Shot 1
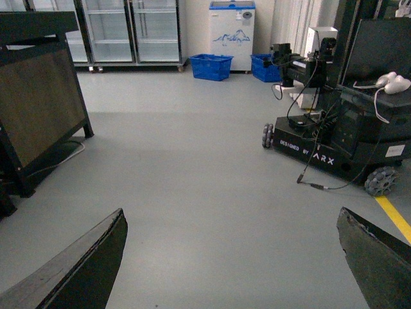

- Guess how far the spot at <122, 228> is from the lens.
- Roughly 9.5 cm.
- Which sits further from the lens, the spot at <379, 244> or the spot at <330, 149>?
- The spot at <330, 149>.
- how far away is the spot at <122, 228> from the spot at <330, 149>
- Roughly 132.0 cm.
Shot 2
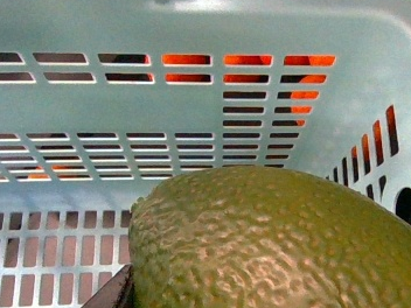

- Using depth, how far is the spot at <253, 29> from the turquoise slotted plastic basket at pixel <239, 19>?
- Roughly 0.8 cm.
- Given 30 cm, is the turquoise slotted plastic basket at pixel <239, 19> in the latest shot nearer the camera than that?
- Yes.
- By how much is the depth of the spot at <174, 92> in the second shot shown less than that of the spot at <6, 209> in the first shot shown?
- 86.5 cm.
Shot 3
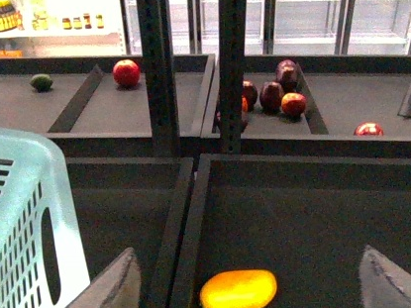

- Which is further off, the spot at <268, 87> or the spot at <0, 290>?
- The spot at <268, 87>.
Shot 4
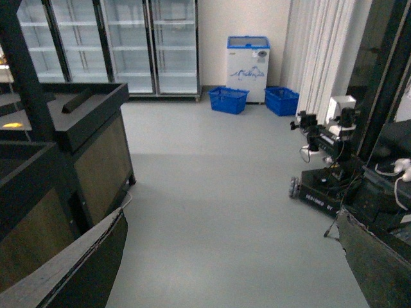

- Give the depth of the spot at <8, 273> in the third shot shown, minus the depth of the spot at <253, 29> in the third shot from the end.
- 25.1 cm.
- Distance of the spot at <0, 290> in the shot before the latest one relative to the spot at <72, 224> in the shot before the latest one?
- Roughly 17.3 cm.
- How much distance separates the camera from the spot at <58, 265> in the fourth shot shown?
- Roughly 6.9 cm.
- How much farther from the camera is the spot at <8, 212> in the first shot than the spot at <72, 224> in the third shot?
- 74.2 cm.
